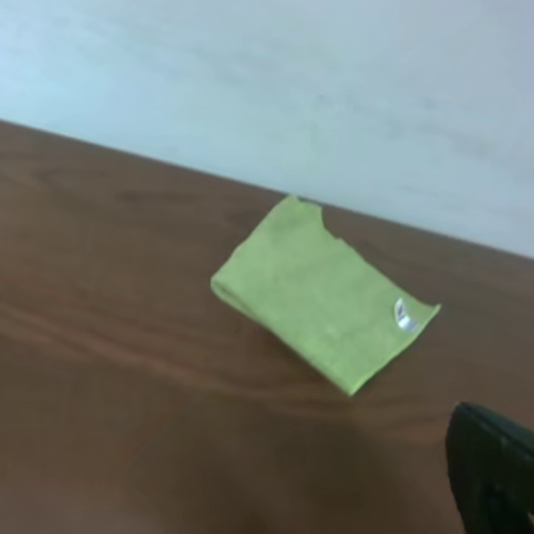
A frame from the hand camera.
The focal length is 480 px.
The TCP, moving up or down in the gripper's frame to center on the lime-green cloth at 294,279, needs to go 15cm down.
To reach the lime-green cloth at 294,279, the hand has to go right.
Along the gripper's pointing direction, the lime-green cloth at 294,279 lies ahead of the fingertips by 37cm.
